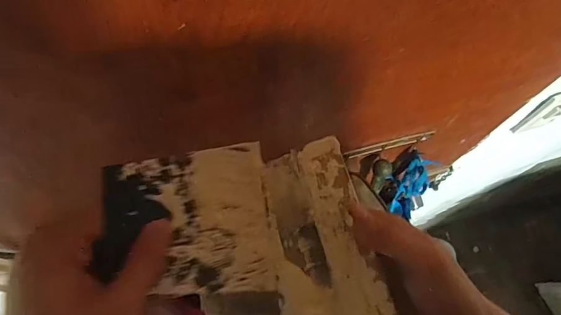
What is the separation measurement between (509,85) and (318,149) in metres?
0.40

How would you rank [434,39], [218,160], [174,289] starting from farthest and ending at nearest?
[434,39]
[218,160]
[174,289]

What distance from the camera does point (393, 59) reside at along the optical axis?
0.40 m

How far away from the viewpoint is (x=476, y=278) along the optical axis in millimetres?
2141

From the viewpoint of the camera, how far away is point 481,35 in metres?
0.41

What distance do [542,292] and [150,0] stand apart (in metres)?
2.27

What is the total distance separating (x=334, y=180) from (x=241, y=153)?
0.207 ft

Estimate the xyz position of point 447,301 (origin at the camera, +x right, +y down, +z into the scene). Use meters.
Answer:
(0.100, 0.087, 0.249)

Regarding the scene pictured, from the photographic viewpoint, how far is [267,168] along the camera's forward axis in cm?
27.7

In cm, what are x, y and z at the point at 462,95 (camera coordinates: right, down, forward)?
(23.3, -8.0, 53.0)

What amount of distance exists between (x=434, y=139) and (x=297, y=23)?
44.8cm

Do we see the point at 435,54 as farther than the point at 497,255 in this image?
No

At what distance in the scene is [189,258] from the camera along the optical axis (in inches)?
9.70

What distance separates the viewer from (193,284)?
0.24 m

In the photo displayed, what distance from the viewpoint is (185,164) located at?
0.842 ft

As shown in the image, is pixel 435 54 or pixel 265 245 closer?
pixel 265 245

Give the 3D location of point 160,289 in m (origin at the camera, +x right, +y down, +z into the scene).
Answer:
(-0.068, 0.075, 0.235)

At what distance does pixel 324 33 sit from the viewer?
327 mm

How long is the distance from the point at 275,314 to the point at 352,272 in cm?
5.7

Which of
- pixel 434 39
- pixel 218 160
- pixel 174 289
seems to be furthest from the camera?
pixel 434 39

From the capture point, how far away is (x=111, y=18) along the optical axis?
257 mm

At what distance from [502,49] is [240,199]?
1.133 feet

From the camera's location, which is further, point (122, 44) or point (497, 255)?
point (497, 255)
